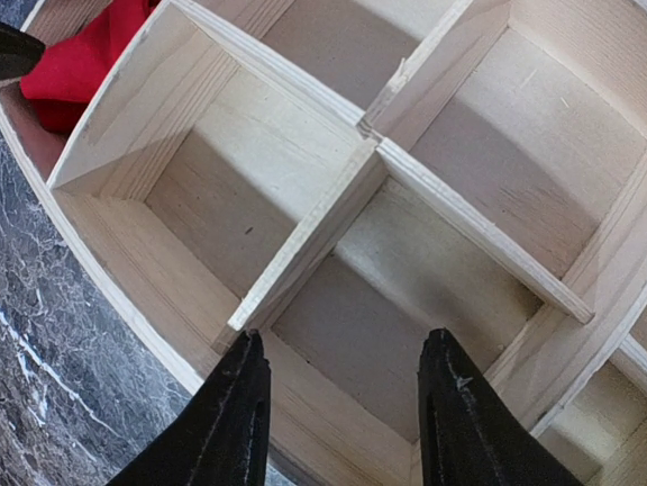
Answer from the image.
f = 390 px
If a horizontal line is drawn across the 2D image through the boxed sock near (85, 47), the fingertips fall below it.
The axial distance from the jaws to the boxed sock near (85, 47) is 7.6 centimeters.
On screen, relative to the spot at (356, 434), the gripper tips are higher.
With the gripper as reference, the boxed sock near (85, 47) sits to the left.
